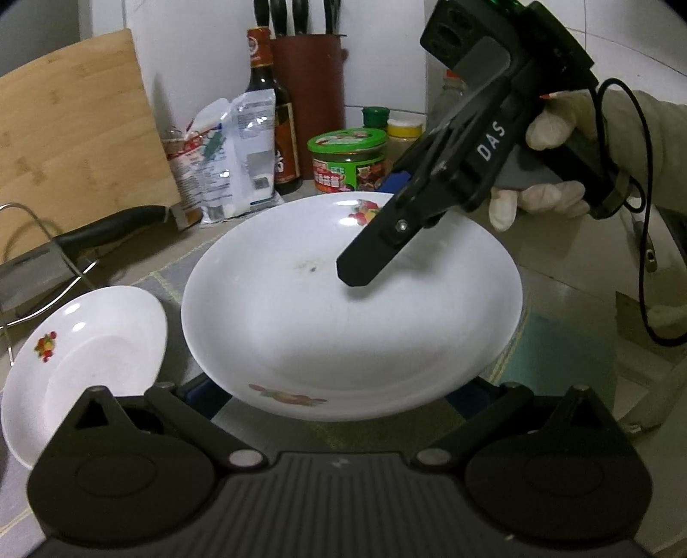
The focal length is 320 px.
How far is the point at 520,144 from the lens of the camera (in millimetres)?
152

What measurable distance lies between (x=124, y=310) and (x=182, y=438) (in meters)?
0.22

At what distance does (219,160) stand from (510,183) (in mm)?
318

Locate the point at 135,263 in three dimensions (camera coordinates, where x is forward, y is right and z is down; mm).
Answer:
(325, -246, -27)

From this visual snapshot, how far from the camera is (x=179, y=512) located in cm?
4.0

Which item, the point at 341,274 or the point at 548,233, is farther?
the point at 548,233

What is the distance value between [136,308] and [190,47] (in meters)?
0.38

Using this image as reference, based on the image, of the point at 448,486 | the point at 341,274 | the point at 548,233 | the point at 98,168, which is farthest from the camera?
the point at 548,233

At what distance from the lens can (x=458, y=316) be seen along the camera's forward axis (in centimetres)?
15.5

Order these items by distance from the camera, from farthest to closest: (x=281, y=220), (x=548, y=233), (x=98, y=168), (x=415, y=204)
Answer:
(x=548, y=233)
(x=98, y=168)
(x=281, y=220)
(x=415, y=204)

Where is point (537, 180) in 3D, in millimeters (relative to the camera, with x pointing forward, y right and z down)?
(165, 123, -66)

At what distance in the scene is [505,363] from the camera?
19.6 cm

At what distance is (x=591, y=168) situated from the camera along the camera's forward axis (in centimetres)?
15.5

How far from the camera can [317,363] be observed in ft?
0.49

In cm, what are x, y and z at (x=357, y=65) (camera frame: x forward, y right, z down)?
(41.2, 2.5, -34.4)

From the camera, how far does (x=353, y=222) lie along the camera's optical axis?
8.65 inches

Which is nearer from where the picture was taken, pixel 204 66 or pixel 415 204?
pixel 415 204

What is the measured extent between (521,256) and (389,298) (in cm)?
20.1

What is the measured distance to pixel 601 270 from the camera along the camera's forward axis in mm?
268

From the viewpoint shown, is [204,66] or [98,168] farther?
[204,66]

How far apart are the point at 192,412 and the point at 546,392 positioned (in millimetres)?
205

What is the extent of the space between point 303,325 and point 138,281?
0.742 ft

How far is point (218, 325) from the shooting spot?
14.8 cm
